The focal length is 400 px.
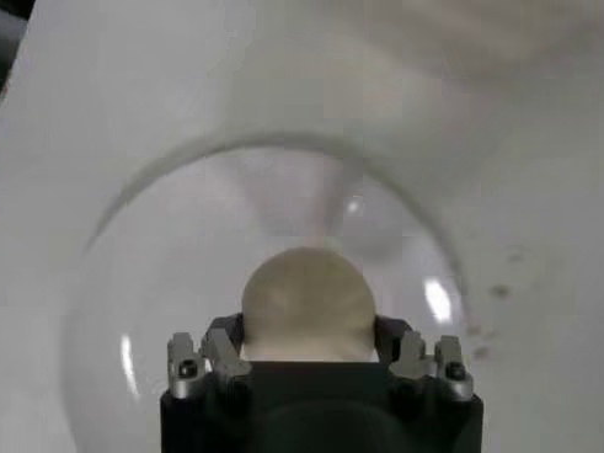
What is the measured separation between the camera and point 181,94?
330mm

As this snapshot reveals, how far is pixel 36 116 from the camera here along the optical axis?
0.315 m

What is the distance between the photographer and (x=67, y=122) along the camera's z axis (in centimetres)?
31.8

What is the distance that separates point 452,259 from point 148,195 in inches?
10.41

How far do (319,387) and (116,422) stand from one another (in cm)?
25.3

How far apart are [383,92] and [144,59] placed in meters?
0.202

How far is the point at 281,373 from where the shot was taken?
6.31 inches

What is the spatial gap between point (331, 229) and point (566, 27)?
0.286 m

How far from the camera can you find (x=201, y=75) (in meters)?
0.332

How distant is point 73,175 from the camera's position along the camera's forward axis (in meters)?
0.319

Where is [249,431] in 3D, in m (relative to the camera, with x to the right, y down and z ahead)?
(-0.017, 0.065, 0.127)

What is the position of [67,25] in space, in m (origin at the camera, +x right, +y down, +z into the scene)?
(-0.190, -0.162, 0.317)

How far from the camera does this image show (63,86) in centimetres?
31.7

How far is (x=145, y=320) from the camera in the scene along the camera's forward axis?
0.326 metres

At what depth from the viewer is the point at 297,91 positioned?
0.342m

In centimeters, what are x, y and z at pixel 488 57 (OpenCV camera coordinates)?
(16.6, -15.1, 36.3)

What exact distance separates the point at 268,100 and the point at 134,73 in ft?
0.367

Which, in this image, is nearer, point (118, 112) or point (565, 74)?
point (118, 112)

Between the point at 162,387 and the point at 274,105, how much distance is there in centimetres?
25.4

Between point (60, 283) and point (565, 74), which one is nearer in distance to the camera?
point (60, 283)
